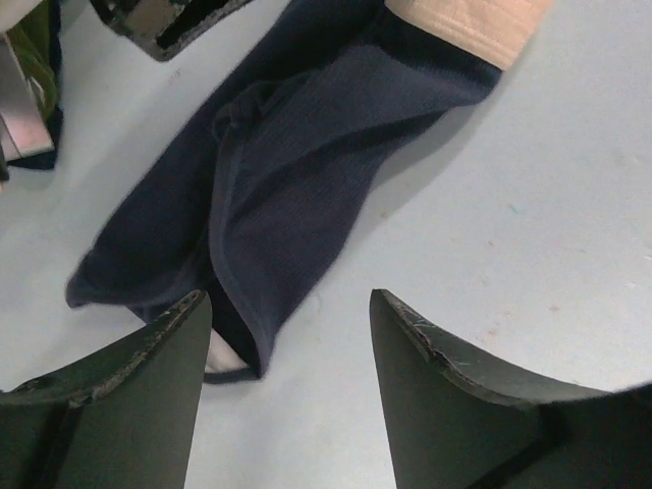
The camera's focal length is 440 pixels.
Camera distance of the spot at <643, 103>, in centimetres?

19.4 centimetres.

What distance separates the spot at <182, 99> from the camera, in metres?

0.216 metres.

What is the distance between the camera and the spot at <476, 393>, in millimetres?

67 millimetres.

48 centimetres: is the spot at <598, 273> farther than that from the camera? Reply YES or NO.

NO.

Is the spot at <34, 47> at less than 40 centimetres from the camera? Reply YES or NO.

YES.

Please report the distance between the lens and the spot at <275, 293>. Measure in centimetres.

20.2 centimetres.

